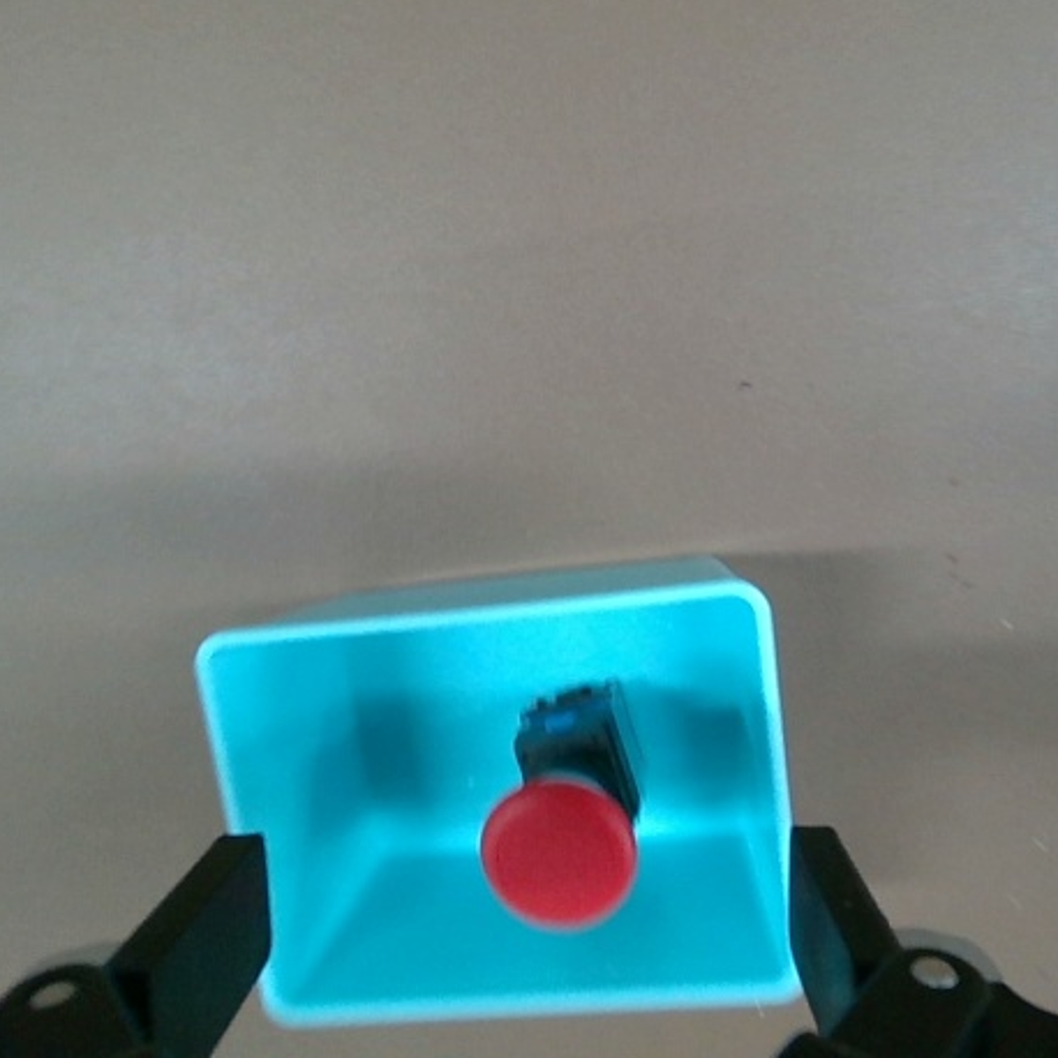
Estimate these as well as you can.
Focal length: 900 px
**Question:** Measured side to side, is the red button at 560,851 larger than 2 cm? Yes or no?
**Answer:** yes

